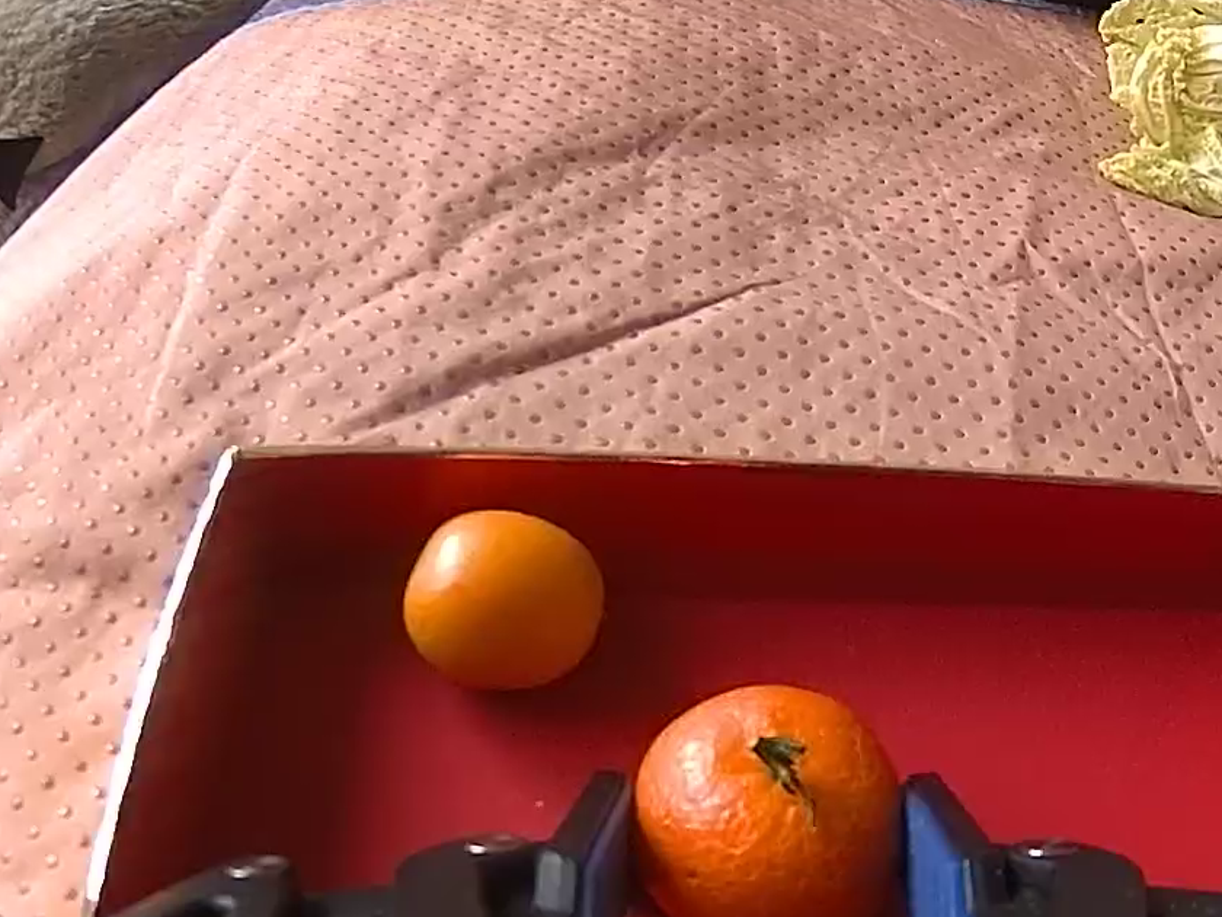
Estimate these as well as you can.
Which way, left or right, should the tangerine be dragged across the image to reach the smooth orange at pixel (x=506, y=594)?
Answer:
left
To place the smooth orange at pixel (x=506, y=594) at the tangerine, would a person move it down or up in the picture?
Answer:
down
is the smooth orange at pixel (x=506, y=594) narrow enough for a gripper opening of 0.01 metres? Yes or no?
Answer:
no
